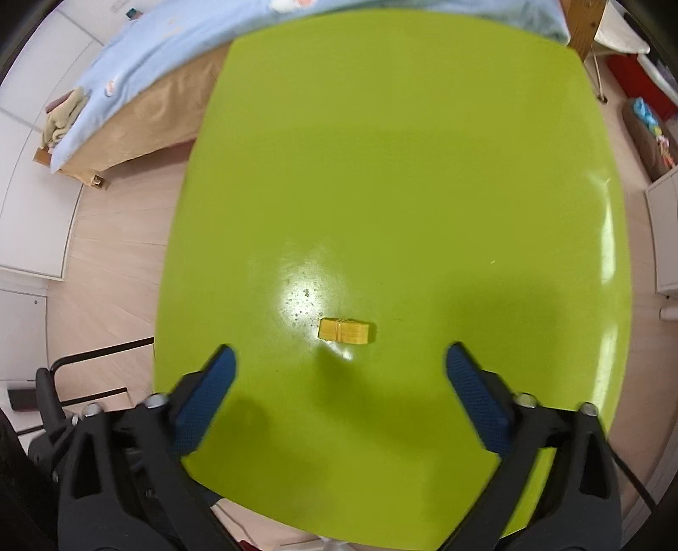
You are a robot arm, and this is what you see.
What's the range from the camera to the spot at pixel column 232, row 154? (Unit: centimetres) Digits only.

20.9

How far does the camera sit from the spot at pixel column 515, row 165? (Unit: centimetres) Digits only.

14.9

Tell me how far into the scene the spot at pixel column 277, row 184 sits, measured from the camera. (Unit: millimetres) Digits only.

190

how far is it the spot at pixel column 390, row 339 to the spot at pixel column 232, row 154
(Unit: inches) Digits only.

8.1

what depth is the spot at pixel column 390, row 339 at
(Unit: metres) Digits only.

0.156

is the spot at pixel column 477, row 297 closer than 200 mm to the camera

Yes.

